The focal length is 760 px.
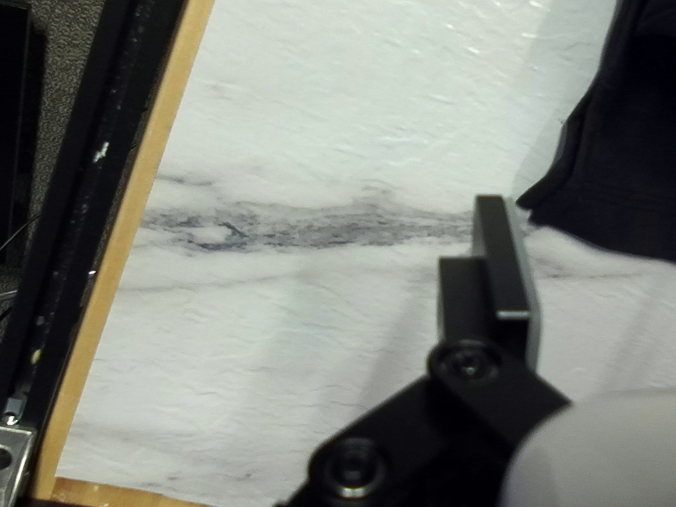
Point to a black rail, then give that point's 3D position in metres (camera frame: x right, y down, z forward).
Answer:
(114, 95), at (-0.069, -0.049, 0.243)

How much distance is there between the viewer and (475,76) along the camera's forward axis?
249mm

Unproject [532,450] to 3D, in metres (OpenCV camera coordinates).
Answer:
(0.020, 0.020, 0.077)

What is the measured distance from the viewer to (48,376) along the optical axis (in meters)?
0.275

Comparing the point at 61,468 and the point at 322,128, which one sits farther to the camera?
the point at 61,468

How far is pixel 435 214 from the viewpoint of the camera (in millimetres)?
267

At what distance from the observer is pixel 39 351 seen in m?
0.275

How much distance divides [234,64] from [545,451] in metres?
0.184

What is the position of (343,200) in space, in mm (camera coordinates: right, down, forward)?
(2, -18, 259)

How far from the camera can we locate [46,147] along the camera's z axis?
3.696ft

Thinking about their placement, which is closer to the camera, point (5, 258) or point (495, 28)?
point (495, 28)

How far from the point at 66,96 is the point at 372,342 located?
3.053 feet

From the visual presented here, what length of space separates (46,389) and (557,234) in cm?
19.0

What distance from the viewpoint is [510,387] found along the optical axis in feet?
0.332

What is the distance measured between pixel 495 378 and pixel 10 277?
1.171m

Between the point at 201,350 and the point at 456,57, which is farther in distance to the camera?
the point at 201,350

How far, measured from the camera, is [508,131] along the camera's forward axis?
0.259 metres

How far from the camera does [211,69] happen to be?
234mm
